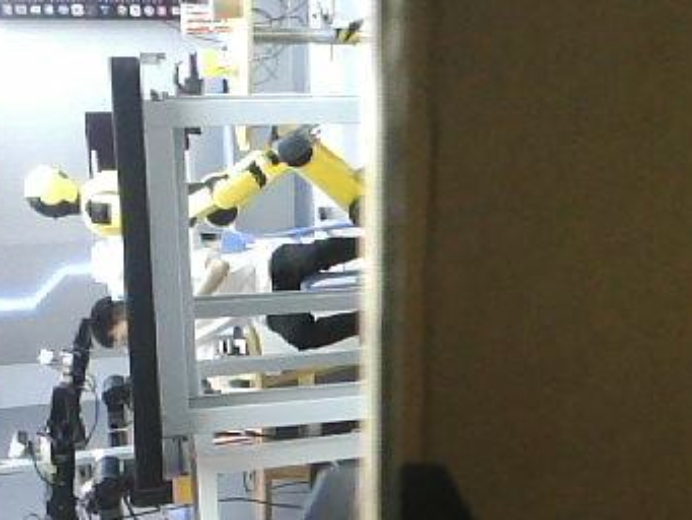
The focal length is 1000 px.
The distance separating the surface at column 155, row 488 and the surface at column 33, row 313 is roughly 334 centimeters.
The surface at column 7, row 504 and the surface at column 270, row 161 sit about 183 centimeters from each other.
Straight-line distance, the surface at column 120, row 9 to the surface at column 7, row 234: 117 centimeters.
